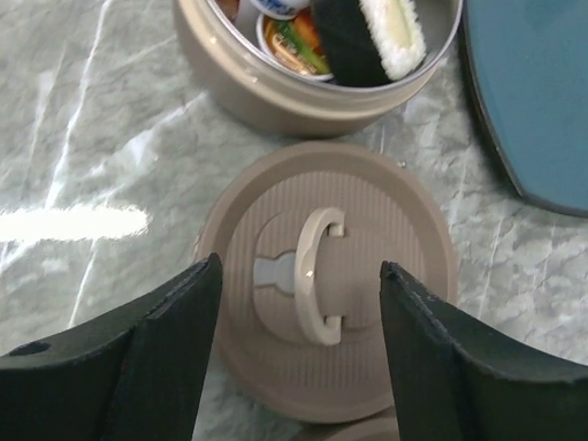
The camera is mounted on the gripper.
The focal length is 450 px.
Question: How much extra depth does pixel [457, 99] have over pixel [336, 374]?
(A) 5.2cm
(B) 3.4cm
Answer: A

Question: How much extra depth does pixel [474, 257] have over pixel [90, 308]?
(A) 3.4cm
(B) 5.0cm
Answer: B

Question: How much extra depth does pixel [381, 214] have over pixel [123, 419]?
(A) 8.5cm
(B) 12.2cm
Answer: B

